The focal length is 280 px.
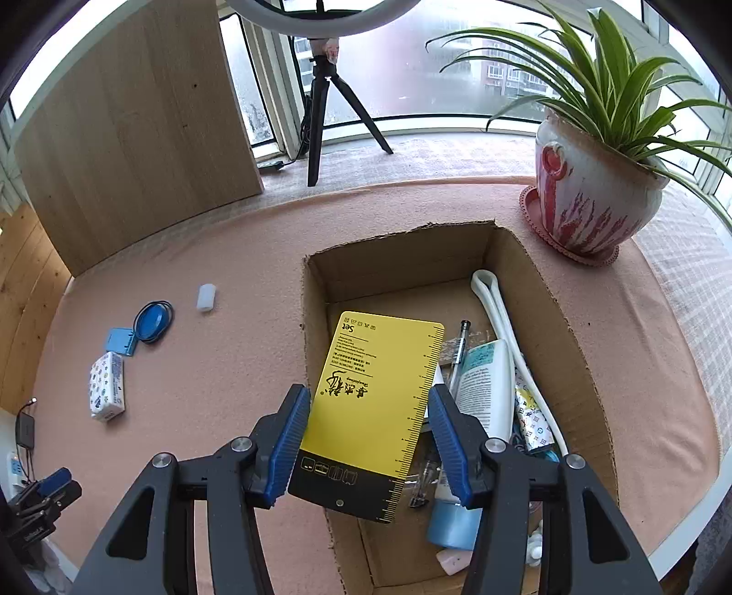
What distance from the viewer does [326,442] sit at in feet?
0.361

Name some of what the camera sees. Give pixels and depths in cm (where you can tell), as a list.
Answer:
- open cardboard box [316, 293]
- pen [458, 353]: 20.6 cm
- potted plant [590, 202]: 18.2 cm
- wooden panel [137, 137]
- ring light tripod [317, 114]

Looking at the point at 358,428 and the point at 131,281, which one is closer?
the point at 358,428

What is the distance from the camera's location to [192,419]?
21.3 cm

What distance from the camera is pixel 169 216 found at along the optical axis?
0.371 m

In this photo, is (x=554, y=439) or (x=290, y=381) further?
(x=290, y=381)

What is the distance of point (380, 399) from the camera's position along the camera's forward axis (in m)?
0.115

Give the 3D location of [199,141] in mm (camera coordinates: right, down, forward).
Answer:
(-243, -254, 295)

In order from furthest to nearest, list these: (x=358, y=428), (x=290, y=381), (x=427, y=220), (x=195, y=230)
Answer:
1. (x=195, y=230)
2. (x=427, y=220)
3. (x=290, y=381)
4. (x=358, y=428)

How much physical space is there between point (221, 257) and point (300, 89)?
31.1 cm

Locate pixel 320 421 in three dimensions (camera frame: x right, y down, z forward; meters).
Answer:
(-0.020, 0.044, 0.113)

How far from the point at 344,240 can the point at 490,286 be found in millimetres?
162

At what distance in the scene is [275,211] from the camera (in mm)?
341

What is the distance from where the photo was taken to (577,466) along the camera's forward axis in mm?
58

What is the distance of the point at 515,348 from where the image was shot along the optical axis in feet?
0.607

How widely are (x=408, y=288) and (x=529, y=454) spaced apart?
0.172 meters

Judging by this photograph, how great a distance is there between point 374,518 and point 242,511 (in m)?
0.071

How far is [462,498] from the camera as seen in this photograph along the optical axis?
0.211 ft
